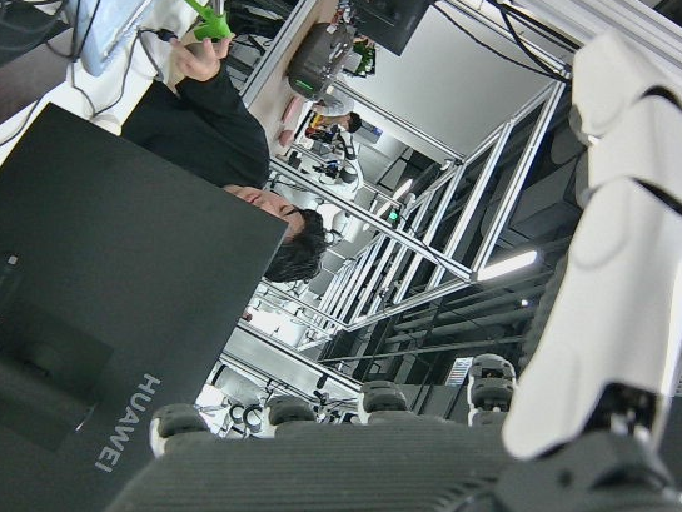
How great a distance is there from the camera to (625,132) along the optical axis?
0.188 metres

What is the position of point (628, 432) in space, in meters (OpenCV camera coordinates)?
(0.075, 0.046, 0.152)

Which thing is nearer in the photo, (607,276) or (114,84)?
(607,276)

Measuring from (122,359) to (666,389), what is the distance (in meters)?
0.553

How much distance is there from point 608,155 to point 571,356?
0.070 m

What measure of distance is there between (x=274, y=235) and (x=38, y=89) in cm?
34.3

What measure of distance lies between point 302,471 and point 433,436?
47 millimetres

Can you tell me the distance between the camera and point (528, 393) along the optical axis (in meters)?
0.168

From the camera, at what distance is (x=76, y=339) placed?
0.606 m

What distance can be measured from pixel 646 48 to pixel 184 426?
601mm

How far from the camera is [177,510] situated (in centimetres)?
15.4

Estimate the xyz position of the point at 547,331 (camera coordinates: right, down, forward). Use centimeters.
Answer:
(6.1, 2.2, 17.3)

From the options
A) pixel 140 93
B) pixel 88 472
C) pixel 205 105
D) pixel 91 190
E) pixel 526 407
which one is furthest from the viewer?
pixel 205 105

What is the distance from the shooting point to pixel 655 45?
0.603 metres

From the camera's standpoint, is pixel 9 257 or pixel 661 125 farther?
pixel 9 257

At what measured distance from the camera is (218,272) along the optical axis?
0.629 m

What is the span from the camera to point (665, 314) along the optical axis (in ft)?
0.528

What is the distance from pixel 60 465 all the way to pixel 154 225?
26.3cm

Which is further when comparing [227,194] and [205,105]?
[205,105]

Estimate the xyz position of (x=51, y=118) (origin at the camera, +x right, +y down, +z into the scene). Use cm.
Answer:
(-33.0, -15.7, 65.8)

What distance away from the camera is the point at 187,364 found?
0.610 meters

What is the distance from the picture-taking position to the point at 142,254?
2.054 feet

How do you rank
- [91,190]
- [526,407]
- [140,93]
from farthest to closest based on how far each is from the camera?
[140,93], [91,190], [526,407]
